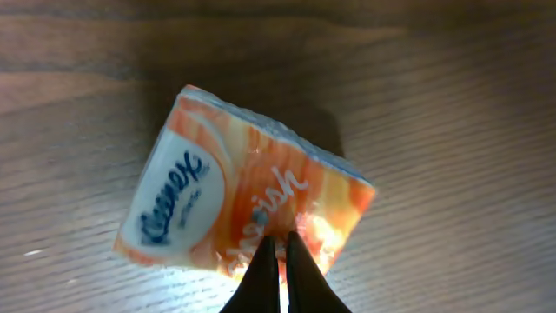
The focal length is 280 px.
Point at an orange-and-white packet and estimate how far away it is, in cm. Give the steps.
Location: (240, 183)
Opposite edges: (146, 166), (341, 248)
Size in pixels = √((341 − 146)² + (248 − 166)²) = 212 px
True size ≈ 6.8 cm
Distance = focal length × true size / size in pixels = 280 × 6.8 / 212 = 9.0 cm
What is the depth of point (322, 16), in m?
0.109
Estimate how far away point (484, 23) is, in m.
0.121
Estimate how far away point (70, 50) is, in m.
0.096
